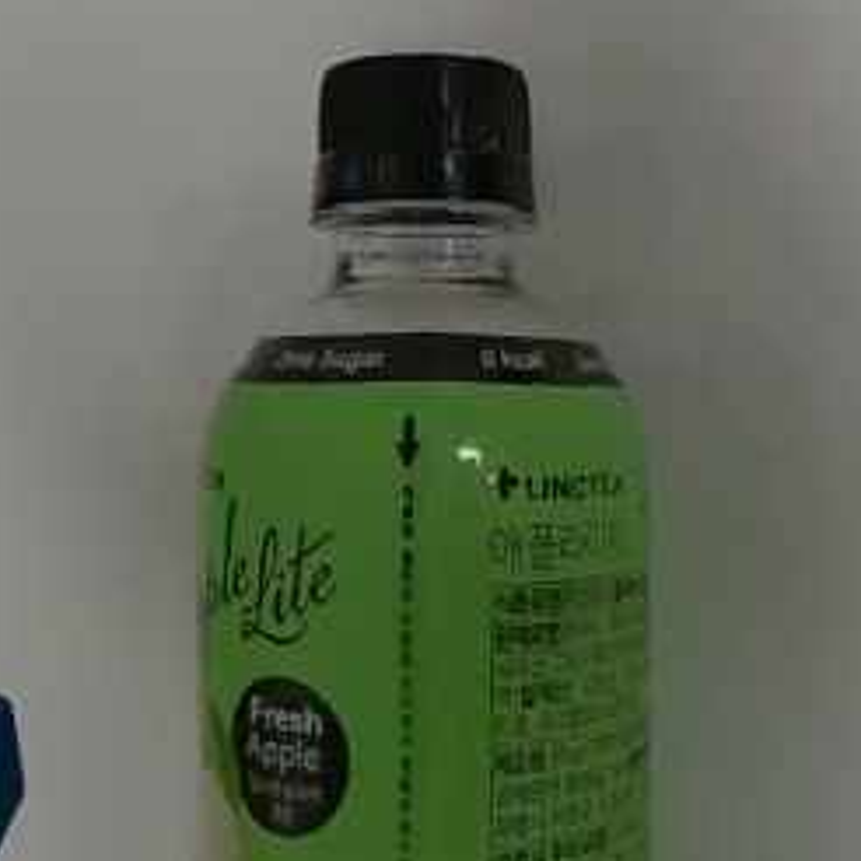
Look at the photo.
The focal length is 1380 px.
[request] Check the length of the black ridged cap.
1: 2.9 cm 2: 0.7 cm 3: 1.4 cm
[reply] 1
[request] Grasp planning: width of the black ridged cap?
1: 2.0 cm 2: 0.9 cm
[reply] 1
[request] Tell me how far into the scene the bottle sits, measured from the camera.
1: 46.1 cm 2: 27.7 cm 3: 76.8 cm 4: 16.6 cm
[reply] 4
